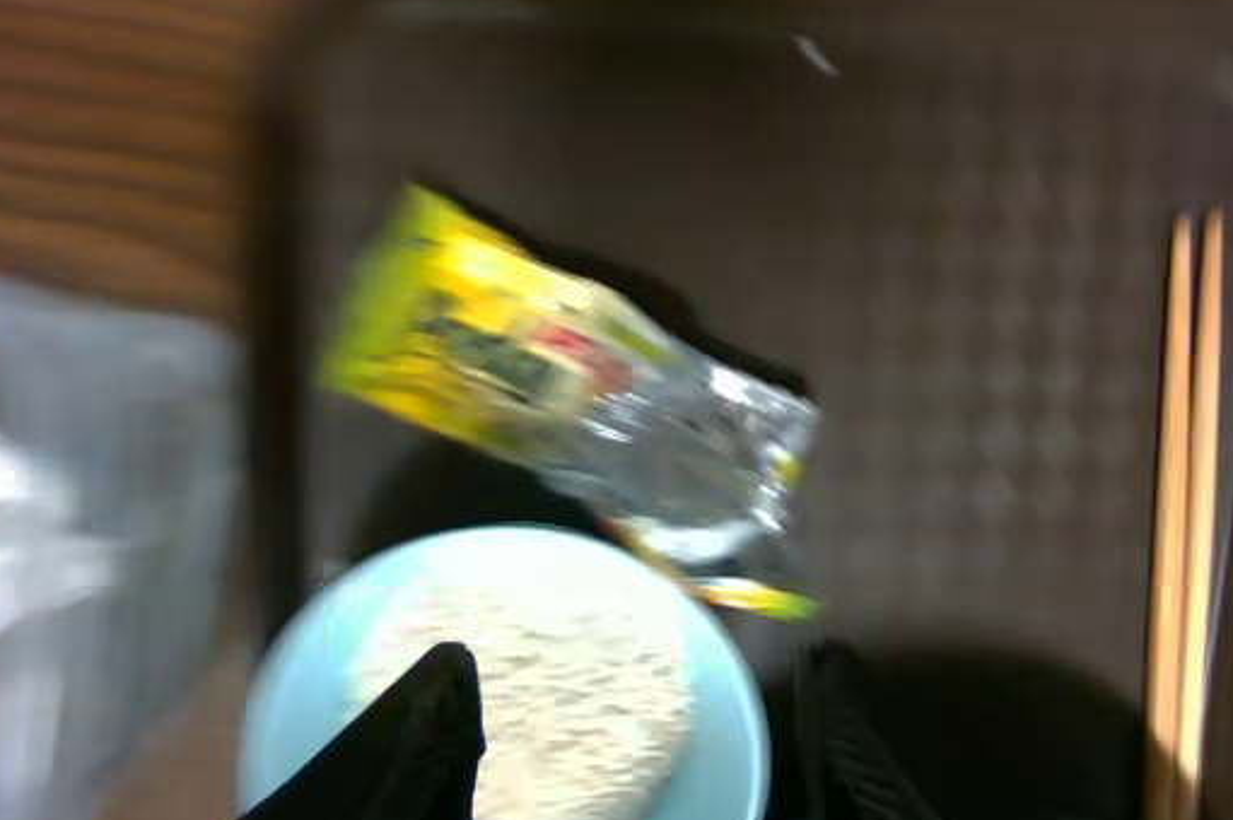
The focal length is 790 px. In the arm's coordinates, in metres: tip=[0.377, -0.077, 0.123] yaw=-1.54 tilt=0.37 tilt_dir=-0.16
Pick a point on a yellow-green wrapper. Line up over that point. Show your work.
Yellow-green wrapper: pixel (563, 403)
Spot straight below the gripper: (602, 488)
Error right in the picture ≈ -0.010 m
Error up in the picture ≈ 0.023 m
Picture right, in the arm's axes = (cos(yaw), sin(yaw)) = (cos(-1.54), sin(-1.54)) = (0.031, -1.000)
Picture up, in the arm's axes = (-sin(yaw), cos(yaw)) = (1.000, 0.031)
Move = error right × picture right + error up × picture up = -0.010 × (0.031, -1.000) + 0.023 × (1.000, 0.031) = (0.023, 0.011) m
Target = tip + move = (0.377, -0.077) + (0.023, 0.011) = (0.400, -0.066) m
Length of the move = √(0.023² + 0.011²) = 0.025 m
Already lined up (within 0.02 m)? 0.025 ≥ 0.02, so no
